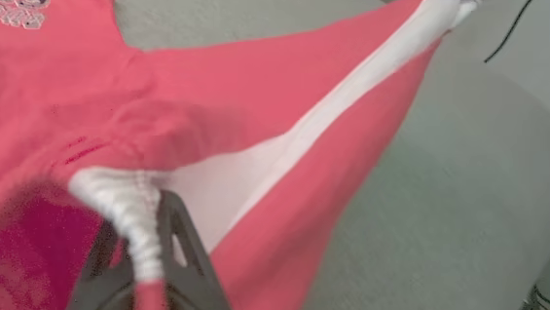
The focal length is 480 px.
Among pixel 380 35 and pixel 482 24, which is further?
pixel 482 24

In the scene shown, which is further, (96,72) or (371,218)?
(371,218)

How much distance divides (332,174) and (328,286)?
91 mm

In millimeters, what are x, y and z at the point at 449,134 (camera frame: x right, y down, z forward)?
(136, -17, 434)

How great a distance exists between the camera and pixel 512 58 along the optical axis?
1053 mm

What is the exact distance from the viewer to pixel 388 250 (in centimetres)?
29.8

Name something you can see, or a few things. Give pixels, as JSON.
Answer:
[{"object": "bunched elastic", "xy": [139, 221]}]

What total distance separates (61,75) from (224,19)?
0.193 m

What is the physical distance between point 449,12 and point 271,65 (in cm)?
10.1

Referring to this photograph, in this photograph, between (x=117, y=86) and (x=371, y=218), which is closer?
(x=117, y=86)

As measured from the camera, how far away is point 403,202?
0.336m

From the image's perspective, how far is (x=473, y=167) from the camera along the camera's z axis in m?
0.414

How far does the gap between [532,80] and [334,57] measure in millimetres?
894

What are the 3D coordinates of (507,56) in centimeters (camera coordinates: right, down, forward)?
(43.4, -19.0, 105.7)

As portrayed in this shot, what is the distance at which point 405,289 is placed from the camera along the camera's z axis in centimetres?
28.6

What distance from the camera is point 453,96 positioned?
496 millimetres

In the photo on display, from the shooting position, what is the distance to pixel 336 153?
0.633ft

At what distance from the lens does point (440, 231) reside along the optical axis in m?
0.338
